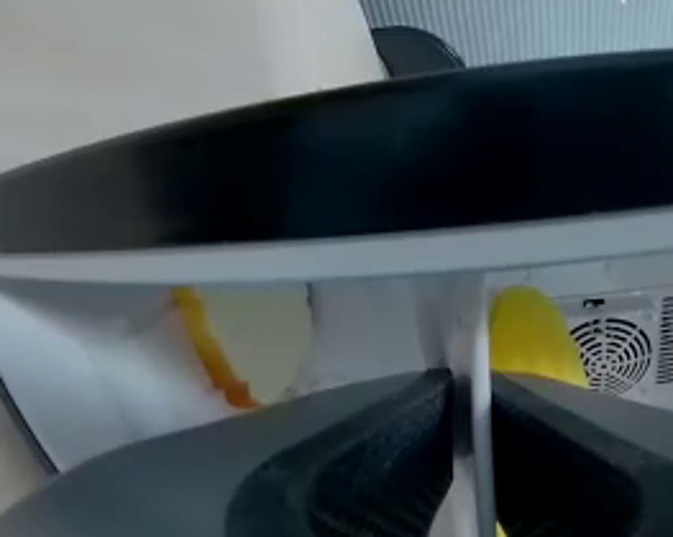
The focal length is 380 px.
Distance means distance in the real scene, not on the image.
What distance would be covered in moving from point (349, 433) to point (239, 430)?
0.024 meters

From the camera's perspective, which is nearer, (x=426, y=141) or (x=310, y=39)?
(x=426, y=141)

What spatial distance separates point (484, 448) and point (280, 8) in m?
0.462

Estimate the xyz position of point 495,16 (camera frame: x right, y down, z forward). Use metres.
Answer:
(0.387, -0.659, 0.809)

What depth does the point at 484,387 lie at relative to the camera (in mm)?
101

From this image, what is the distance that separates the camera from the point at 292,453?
0.249 ft

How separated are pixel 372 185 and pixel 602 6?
111.7cm

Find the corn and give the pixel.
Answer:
(528,338)

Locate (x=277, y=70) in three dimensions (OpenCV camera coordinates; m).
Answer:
(-0.073, -0.210, 0.397)

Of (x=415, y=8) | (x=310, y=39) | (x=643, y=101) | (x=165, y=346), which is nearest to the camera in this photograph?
(x=643, y=101)

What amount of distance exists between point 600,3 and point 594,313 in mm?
959

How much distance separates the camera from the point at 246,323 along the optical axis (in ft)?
0.817

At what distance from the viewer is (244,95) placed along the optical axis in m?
0.352

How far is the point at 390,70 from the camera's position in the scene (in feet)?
2.328

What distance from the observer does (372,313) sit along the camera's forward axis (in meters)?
0.304

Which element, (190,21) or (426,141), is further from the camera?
(190,21)

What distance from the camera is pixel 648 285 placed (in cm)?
21.9

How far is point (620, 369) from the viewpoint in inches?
9.67
